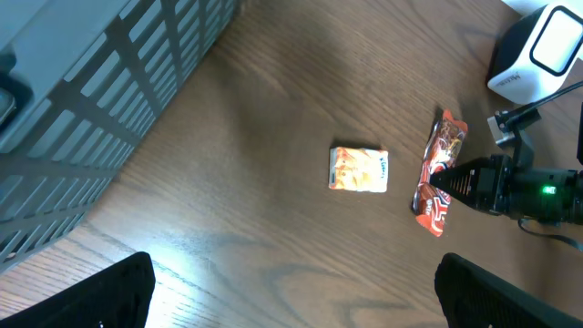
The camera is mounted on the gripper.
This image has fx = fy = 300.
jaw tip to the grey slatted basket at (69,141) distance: 0.158 m.
